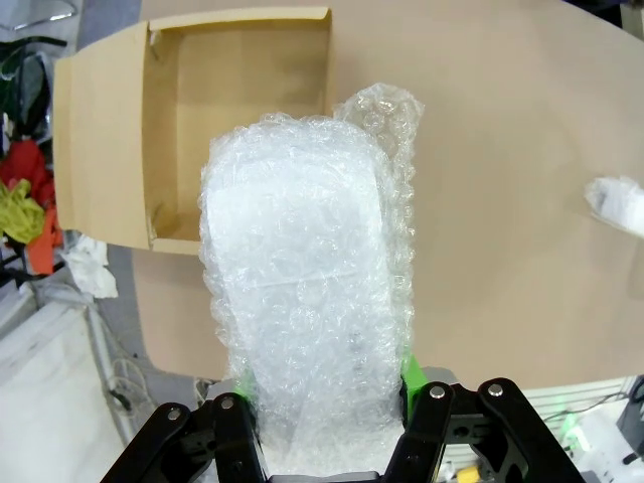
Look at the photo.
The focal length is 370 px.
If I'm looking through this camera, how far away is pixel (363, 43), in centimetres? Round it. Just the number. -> 37
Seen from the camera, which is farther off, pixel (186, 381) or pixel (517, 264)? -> pixel (186, 381)
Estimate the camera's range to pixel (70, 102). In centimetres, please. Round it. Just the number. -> 37
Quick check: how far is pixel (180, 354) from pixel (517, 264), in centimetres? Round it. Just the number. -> 50
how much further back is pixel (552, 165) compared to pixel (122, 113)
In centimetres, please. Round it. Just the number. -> 9
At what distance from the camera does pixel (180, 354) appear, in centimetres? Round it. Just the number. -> 50
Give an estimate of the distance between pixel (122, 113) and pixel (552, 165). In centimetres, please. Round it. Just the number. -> 52
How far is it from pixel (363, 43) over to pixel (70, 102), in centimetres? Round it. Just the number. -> 38
